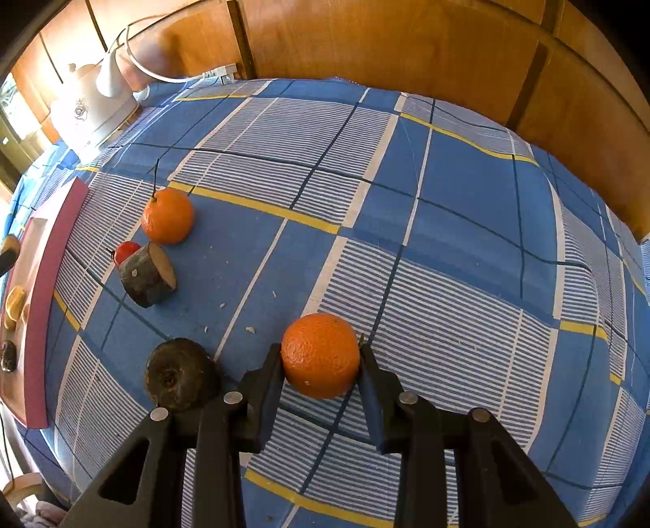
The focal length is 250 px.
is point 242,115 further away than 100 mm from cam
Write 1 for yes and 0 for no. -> 1
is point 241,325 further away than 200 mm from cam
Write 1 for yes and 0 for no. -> 0
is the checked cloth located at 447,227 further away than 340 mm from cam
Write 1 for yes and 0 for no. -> 0
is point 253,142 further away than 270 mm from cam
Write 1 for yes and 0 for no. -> 0
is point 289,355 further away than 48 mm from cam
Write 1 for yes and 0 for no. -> 1
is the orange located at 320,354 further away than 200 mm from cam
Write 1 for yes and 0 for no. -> 0
